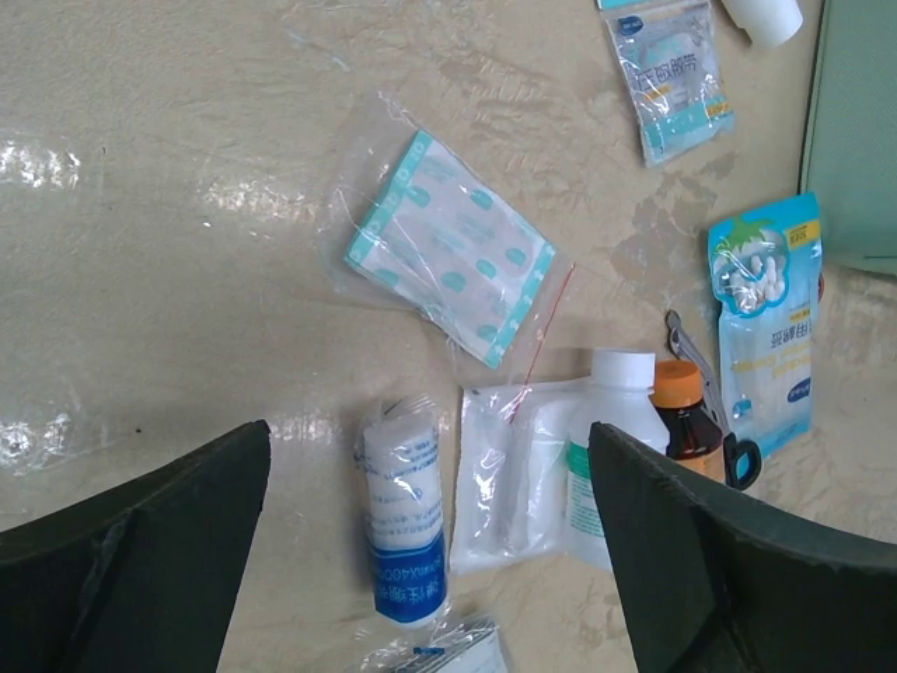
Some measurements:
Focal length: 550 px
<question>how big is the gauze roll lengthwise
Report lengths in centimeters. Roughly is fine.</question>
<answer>approx. 9 cm</answer>
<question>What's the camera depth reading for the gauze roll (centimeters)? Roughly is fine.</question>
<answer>approx. 21 cm</answer>
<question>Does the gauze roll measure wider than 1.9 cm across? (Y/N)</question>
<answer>Y</answer>
